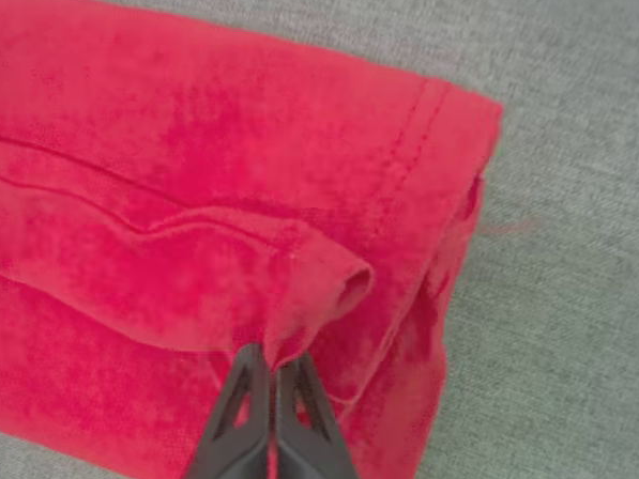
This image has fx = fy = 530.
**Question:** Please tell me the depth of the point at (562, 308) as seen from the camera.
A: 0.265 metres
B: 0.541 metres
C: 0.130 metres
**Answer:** C

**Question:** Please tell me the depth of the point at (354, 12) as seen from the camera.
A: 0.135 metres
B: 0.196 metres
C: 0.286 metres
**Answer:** A

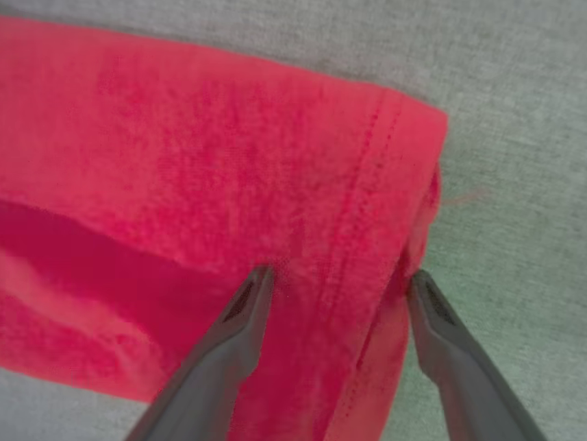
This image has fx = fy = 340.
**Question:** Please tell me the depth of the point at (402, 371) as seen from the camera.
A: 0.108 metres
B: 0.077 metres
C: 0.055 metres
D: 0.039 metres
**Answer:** A

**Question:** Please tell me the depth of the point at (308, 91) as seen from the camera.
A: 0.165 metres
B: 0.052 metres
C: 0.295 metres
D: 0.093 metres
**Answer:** D

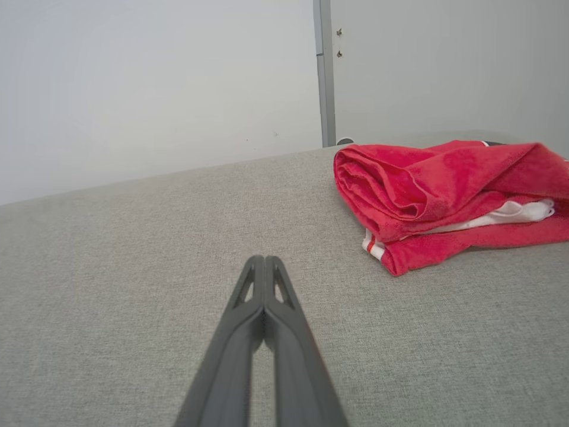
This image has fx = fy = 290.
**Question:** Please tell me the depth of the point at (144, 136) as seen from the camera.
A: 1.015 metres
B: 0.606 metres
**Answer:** B

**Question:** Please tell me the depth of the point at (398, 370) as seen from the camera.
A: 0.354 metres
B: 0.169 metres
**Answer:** B

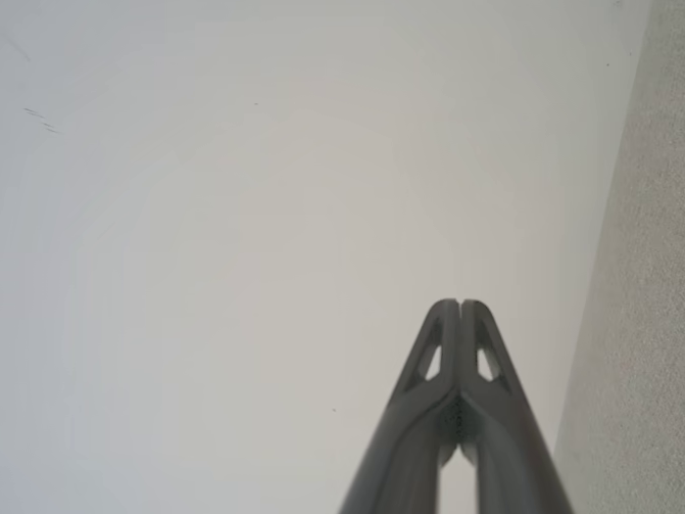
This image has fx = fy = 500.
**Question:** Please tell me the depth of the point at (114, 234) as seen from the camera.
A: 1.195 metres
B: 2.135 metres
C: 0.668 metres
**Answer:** C

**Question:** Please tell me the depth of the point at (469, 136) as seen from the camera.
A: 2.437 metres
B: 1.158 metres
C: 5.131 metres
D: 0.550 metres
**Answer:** D

